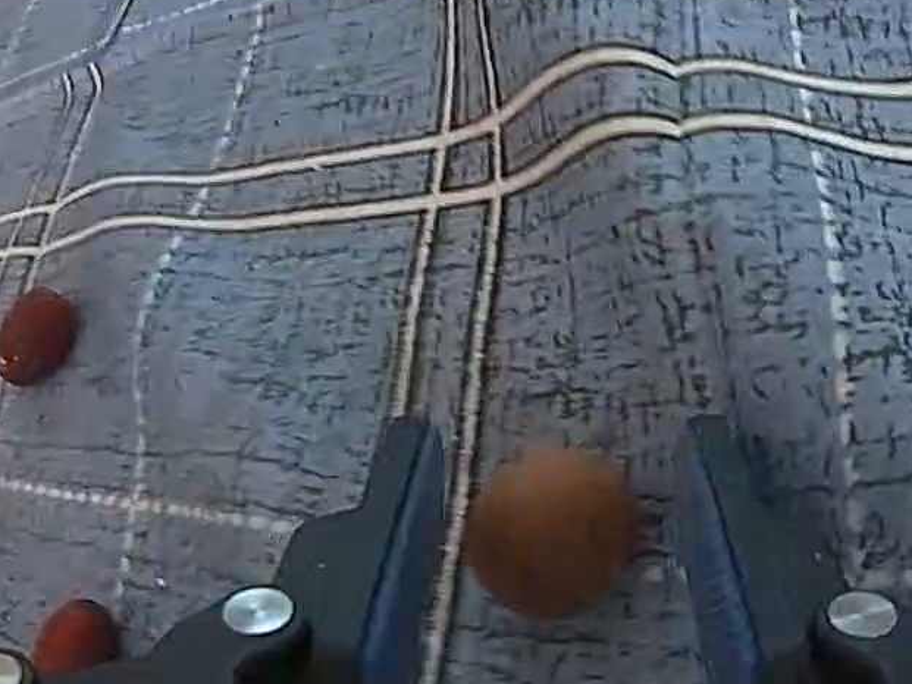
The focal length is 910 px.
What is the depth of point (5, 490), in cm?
19.6
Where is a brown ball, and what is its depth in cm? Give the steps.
Position in the image: (549, 526)
Edge pixels: (486, 484), (617, 574)
Size in the image = sqrt((617 - 486)^2 + (574 - 484)^2) = 159 px
Actual size: about 2.3 cm
Depth = focal length * actual size / size in the image = 910 * 2.3 / 159 = 13.2 cm
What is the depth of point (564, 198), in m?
0.160
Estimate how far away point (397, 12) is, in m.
0.219
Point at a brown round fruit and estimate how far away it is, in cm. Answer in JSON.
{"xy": [77, 633], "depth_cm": 15.2}
